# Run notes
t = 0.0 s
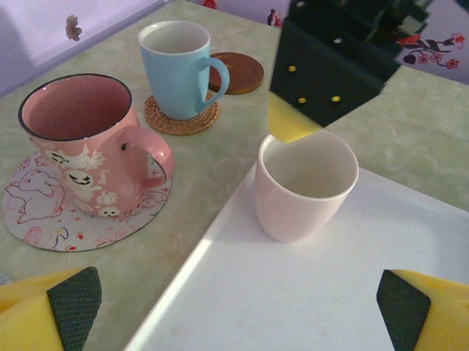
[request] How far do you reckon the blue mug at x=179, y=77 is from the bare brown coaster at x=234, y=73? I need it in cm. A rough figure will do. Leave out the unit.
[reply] 16
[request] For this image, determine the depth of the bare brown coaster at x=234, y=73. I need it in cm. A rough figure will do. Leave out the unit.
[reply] 47
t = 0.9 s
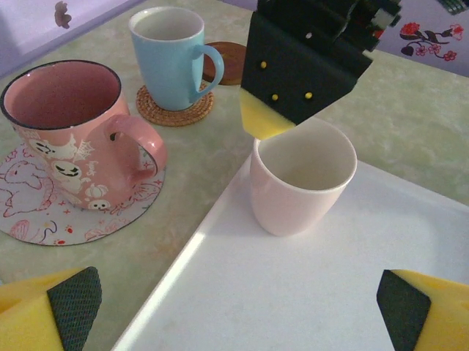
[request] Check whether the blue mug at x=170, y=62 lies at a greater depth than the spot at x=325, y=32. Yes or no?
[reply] yes
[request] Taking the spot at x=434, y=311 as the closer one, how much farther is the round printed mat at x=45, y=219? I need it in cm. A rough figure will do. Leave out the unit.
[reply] 21
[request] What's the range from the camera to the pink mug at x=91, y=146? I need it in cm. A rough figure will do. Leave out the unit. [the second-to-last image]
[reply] 22
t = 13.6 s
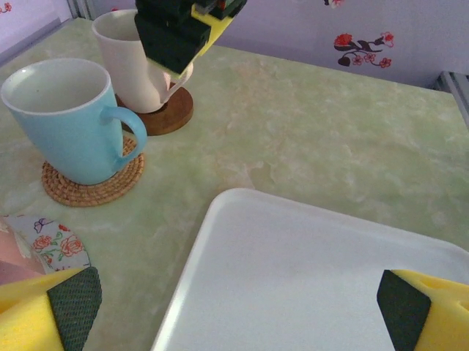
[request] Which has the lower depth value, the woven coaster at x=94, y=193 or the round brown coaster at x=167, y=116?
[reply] woven coaster
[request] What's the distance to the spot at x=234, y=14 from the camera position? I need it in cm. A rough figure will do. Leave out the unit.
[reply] 29
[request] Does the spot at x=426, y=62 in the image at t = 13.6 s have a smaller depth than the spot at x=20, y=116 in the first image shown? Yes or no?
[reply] no
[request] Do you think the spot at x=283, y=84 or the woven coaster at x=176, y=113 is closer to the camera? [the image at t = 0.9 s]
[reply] spot at x=283, y=84
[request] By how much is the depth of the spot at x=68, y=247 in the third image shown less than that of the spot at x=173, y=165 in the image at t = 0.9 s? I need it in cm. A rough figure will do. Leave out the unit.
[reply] 8
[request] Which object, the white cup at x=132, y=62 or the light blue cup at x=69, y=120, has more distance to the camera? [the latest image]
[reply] white cup
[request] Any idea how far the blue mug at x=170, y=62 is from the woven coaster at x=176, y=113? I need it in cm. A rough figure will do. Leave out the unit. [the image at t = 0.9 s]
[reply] 8
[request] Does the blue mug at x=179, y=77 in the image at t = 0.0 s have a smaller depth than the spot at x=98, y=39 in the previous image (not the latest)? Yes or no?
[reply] yes
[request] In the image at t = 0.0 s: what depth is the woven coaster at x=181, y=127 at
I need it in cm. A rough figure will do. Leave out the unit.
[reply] 39
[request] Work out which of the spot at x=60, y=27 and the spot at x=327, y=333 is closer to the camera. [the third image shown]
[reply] spot at x=327, y=333
